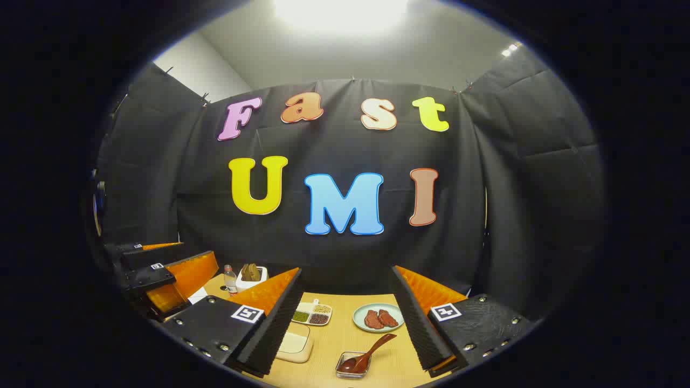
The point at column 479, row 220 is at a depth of 721 millimeters.
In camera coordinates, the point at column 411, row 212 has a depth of 770 millimeters.
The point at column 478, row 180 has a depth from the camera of 741 millimeters.
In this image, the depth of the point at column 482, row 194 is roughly 733 millimeters.
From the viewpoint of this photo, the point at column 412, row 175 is 785 millimeters away.
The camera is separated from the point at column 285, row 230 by 752 millimeters.
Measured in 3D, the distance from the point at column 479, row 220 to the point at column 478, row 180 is 242 millimeters.
